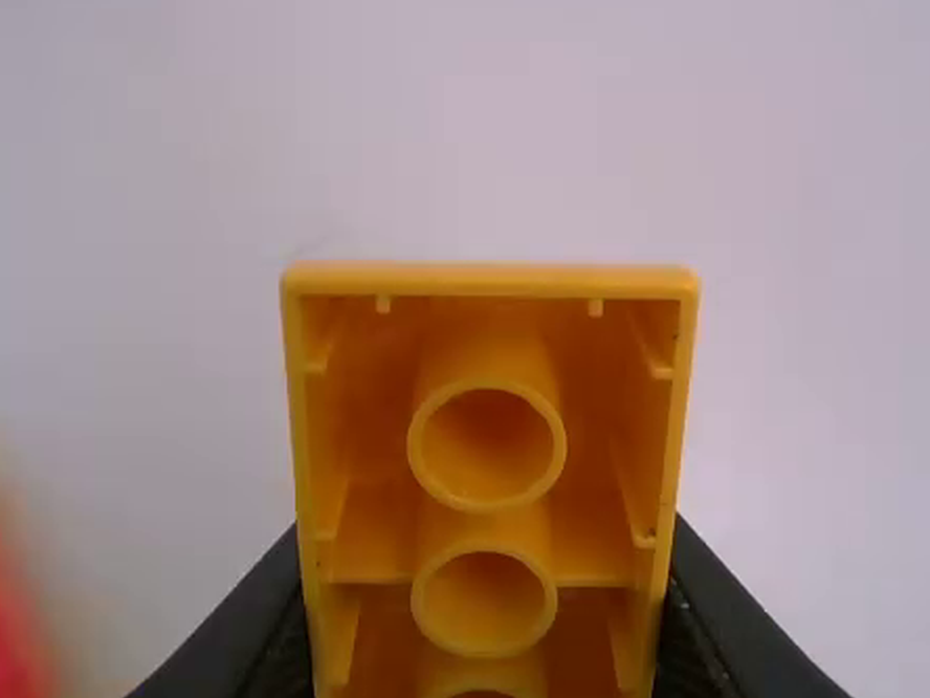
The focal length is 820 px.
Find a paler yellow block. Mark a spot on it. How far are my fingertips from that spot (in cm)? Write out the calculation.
Where the fingertips would meet: pixel (485, 548), depth ≈ 9.5 cm
Paler yellow block: pixel (489, 411), depth ≈ 8.2 cm
Forward = object depth − fingertip depth = 8.2 − 9.5 = -1.3 cm
Right of the fingertips ≈ 0.0 cm
Down from the fingertips ≈ -1.8 cm
Distance = √(forward² + right² + down²) = √((-1.3)² + 0.0² + (-1.8)²) = 2.2 cm
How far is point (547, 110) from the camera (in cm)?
31.9
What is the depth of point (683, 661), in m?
0.066
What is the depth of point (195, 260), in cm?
27.9
